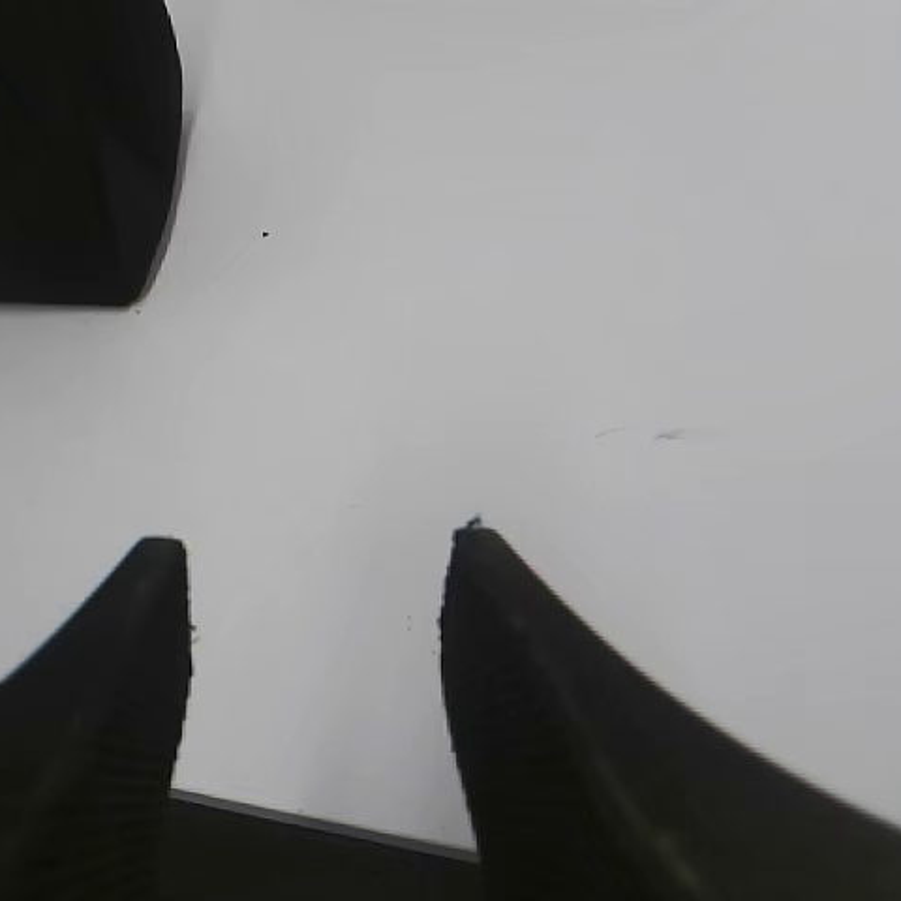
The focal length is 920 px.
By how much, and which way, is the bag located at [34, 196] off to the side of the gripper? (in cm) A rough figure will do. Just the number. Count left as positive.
+12
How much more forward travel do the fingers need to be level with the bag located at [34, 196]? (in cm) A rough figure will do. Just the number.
31
